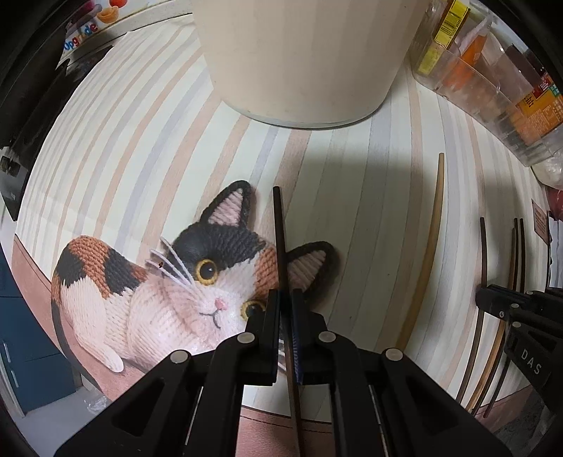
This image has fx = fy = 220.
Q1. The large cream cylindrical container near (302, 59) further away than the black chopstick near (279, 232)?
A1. nope

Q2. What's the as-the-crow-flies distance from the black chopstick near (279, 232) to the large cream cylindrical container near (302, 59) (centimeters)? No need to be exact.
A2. 11 cm

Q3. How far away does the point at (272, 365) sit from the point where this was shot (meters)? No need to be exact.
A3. 0.06 m

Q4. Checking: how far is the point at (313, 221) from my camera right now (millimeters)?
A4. 141 mm

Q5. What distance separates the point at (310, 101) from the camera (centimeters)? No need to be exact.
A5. 12 cm

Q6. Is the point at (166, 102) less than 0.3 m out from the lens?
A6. yep

